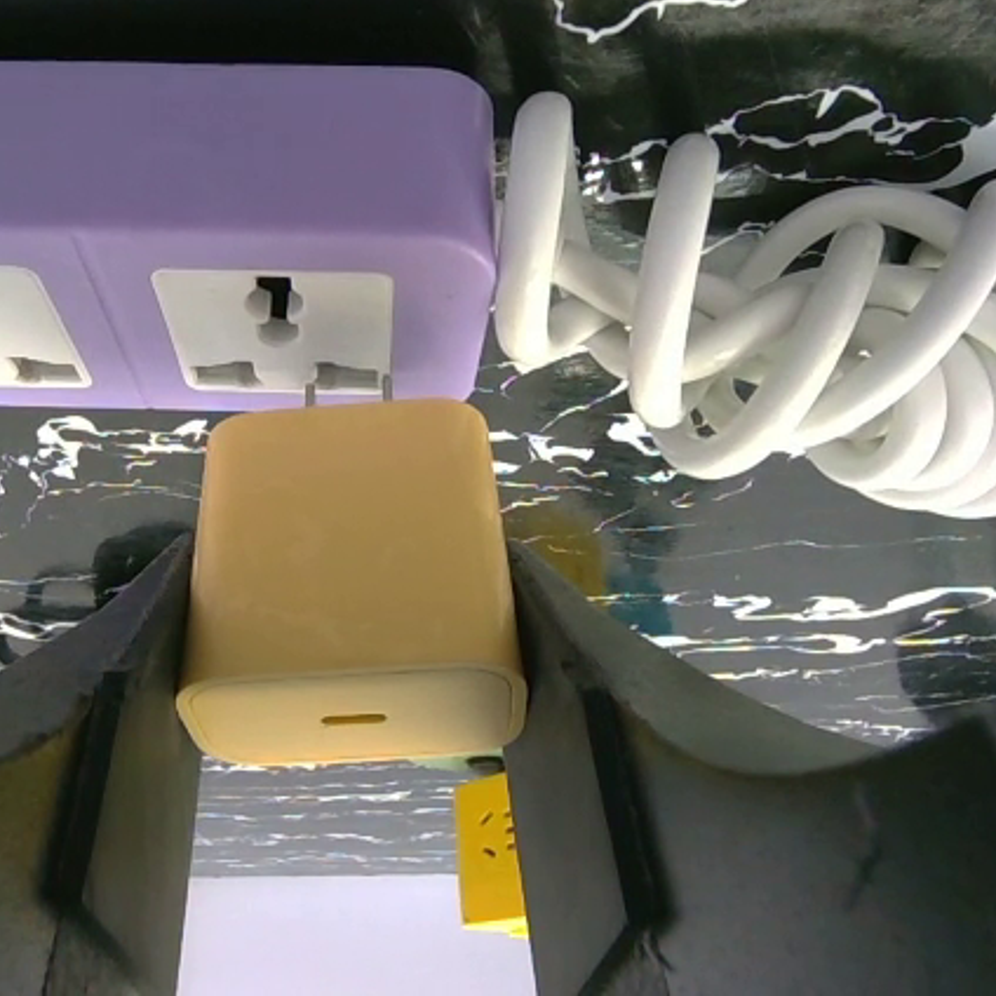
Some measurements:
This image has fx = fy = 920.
> For a two-finger grasp, how wide is the tan plug? Measure in cm. Round it.
The tan plug is roughly 4 cm across.
> How far is the tan plug at (351, 569) to the purple power strip at (55, 151)? Measure in cm. Round it.
The direct distance between the tan plug and the purple power strip works out to 7 cm.
